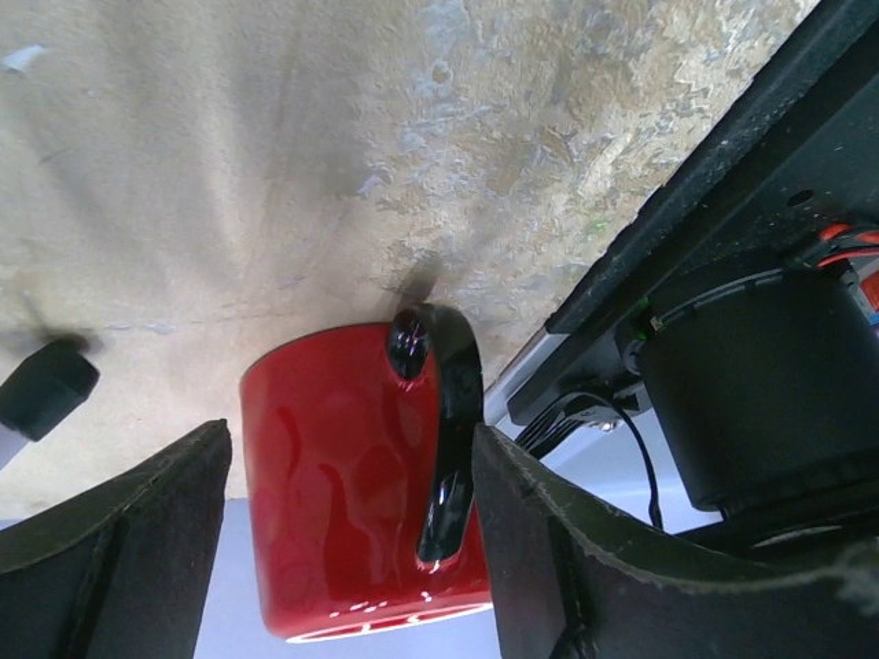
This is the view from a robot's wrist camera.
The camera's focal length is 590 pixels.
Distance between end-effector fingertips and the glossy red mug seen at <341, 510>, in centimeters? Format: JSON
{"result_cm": 3.0}

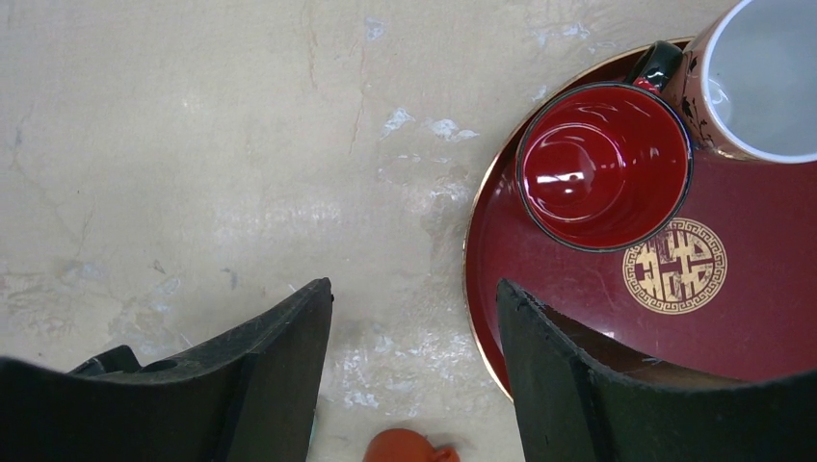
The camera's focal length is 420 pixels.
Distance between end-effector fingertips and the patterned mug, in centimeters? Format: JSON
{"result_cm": 24.2}

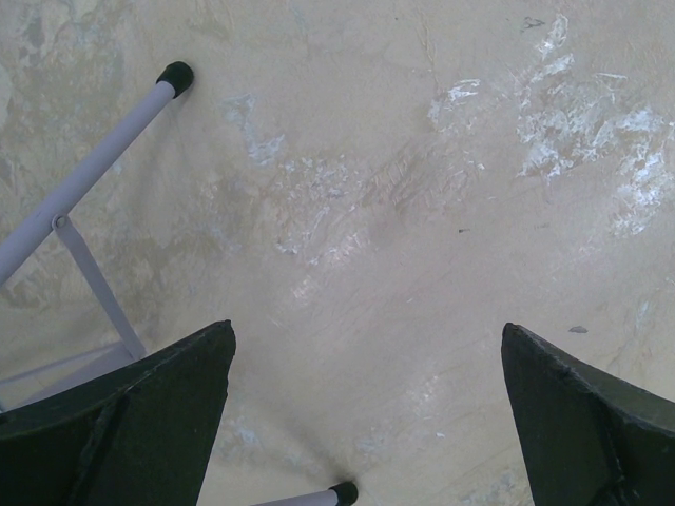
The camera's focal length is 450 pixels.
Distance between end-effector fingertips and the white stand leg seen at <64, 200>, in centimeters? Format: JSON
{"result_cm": 21.7}

